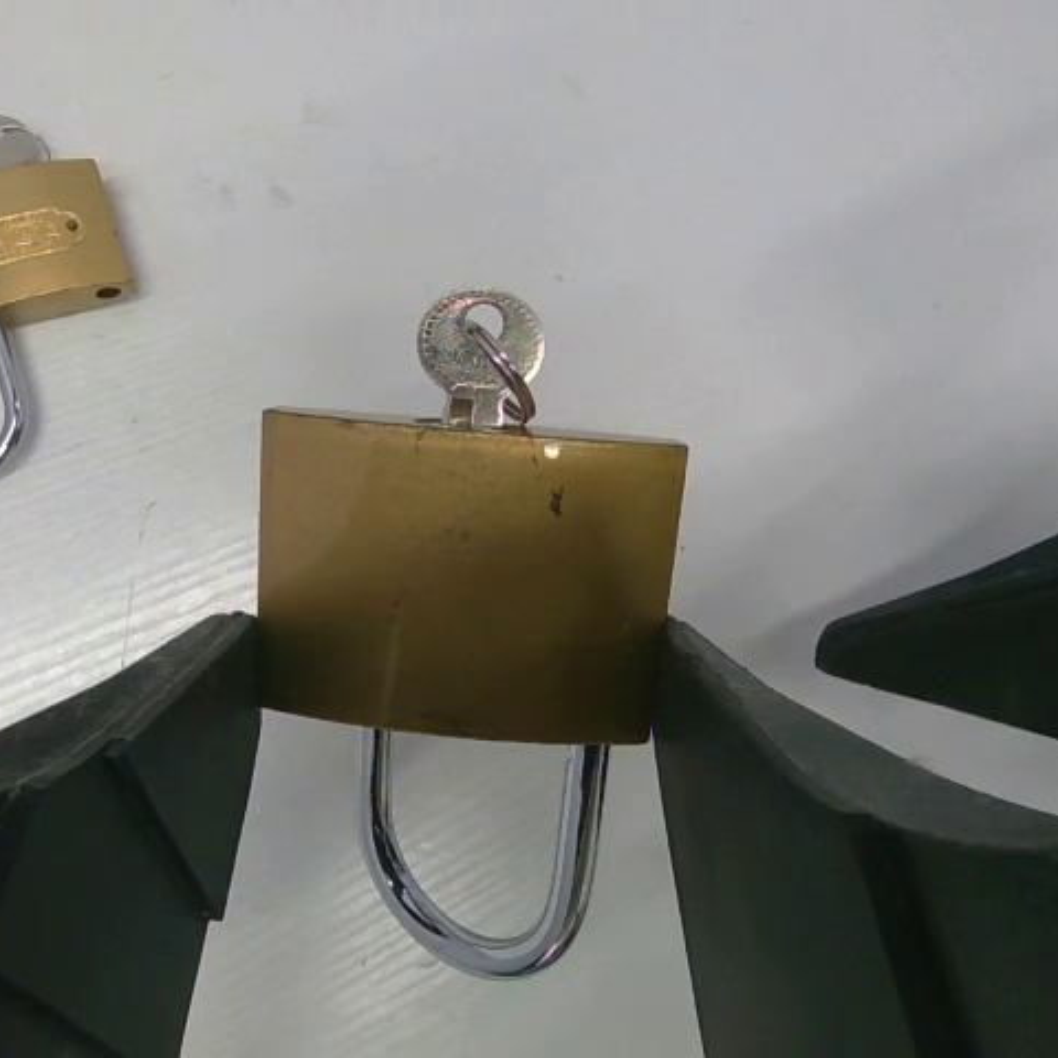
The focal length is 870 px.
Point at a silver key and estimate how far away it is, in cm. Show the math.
Location: (477, 364)
Endpoints: (419, 358), (541, 358)
Size in pixels = 541 - 419 = 122 px
Real size: about 2.0 cm
Distance = focal length * real size / size in pixels = 870 * 2.0 / 122 = 14.3 cm
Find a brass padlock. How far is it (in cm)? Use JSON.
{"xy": [25, 225], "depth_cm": 23.9}
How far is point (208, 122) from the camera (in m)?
0.27
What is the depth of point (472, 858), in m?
0.26
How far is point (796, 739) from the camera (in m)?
0.09
